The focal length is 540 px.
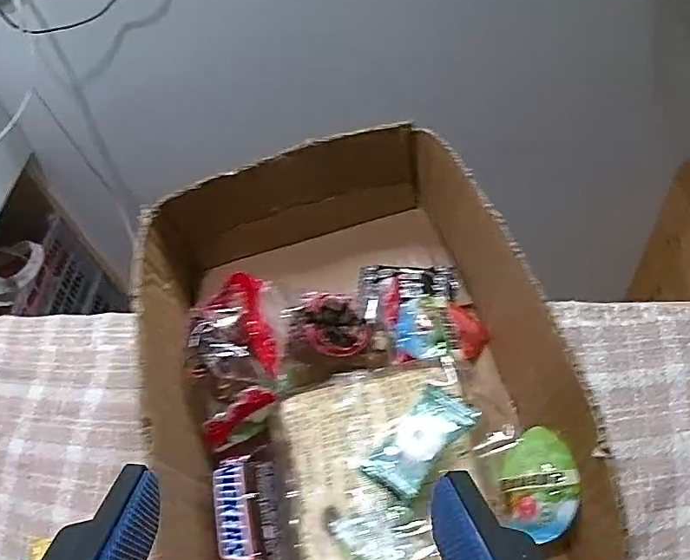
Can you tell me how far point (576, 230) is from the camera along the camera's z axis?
80.4 centimetres

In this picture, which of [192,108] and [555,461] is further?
[192,108]

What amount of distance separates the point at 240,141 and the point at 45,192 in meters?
0.363

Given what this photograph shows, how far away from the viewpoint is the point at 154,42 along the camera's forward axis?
58.1cm

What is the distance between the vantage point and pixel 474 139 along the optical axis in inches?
26.83

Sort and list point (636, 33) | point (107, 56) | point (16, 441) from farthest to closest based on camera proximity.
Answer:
point (107, 56)
point (636, 33)
point (16, 441)

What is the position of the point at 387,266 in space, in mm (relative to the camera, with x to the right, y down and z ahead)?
(24, -8, 298)

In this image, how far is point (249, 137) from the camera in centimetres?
70.0

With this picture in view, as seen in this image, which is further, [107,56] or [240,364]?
[107,56]

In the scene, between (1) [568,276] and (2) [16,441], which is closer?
(2) [16,441]

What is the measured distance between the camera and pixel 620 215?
76.9cm

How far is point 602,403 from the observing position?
24.5 cm

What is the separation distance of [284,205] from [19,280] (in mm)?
619

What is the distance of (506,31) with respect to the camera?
1.806ft

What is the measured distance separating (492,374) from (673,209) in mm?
639

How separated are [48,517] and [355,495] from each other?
0.616 feet

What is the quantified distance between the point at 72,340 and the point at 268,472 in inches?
7.23

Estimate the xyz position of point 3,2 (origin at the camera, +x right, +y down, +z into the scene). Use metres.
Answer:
(-0.398, -0.356, 0.488)

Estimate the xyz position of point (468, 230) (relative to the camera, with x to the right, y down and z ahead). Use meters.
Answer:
(0.064, -0.027, 0.272)

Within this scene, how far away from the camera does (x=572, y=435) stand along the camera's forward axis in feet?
0.648

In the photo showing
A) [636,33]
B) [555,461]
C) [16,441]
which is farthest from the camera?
[636,33]

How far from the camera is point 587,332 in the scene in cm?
27.0

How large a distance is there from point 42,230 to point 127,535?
0.852 metres
